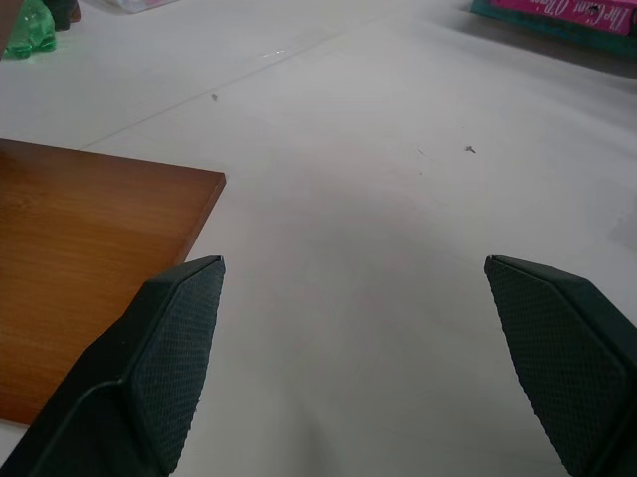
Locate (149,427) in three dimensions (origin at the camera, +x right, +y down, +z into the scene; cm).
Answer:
(-2.7, 3.0, 6.1)

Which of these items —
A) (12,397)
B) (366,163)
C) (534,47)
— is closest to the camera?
(12,397)

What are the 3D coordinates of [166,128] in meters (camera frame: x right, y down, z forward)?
(-0.118, -0.088, 0.302)

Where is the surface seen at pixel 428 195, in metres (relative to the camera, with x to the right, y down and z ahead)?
(0.072, -0.030, 0.257)

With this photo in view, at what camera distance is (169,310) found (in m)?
0.069

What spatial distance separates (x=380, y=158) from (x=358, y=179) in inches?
1.17

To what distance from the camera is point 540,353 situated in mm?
76

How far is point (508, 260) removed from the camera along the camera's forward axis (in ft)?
0.308

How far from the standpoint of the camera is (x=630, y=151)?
30.4 centimetres

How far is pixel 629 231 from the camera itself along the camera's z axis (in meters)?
0.246

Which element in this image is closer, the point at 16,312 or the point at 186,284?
the point at 186,284

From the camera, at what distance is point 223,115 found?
317mm

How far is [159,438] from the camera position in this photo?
0.064m

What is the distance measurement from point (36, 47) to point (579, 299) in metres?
0.501

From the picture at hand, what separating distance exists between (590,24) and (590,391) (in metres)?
0.454

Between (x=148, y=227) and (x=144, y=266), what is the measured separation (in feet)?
0.100

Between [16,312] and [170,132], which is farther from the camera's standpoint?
[170,132]

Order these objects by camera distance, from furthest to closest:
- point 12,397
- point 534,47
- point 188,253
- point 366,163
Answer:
point 534,47 → point 366,163 → point 188,253 → point 12,397

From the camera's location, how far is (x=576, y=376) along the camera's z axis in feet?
0.217

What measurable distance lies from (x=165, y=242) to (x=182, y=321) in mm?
154

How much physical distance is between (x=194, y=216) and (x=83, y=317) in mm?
81

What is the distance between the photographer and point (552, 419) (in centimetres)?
7.3

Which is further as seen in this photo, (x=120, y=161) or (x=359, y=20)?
(x=359, y=20)
